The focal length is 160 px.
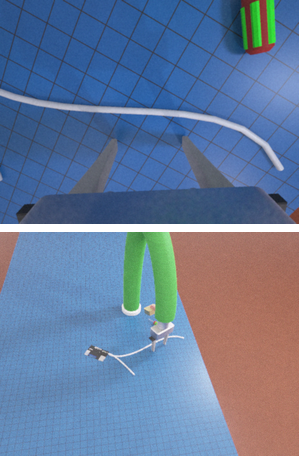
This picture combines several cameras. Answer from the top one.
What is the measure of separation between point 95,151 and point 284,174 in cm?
18.8

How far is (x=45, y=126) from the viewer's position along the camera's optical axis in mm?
159

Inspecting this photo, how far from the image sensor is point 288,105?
142 millimetres

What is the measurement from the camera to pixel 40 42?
0.138m

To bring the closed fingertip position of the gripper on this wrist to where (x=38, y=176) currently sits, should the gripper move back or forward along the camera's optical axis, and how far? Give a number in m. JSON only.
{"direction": "forward", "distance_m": 0.021}

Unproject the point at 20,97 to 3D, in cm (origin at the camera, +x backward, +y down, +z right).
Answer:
(-14.7, -1.3, -11.6)

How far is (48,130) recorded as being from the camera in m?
0.160

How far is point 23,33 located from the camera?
0.136m

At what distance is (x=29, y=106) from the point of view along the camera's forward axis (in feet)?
0.505

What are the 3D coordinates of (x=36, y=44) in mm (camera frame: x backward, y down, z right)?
(-138, -58, -96)

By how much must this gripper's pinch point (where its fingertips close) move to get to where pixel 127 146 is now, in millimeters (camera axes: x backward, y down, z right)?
(-6, 4, -22)

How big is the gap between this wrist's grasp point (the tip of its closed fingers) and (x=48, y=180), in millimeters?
120

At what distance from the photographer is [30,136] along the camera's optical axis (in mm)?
162

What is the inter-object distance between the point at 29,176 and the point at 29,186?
0.51 inches

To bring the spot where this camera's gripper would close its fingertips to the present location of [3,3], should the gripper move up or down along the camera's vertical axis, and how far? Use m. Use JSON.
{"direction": "up", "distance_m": 0.117}

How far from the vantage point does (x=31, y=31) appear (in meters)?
0.136

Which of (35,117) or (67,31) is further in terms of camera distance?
(35,117)

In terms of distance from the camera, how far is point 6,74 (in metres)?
0.146

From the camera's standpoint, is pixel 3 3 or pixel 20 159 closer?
pixel 3 3

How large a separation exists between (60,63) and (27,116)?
0.209 ft

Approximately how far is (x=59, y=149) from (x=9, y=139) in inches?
2.03

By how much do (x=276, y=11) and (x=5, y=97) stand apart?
241 millimetres

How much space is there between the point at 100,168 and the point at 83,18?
117 mm

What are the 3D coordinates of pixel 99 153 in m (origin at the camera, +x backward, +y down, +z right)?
(-0.164, 0.042, -0.051)
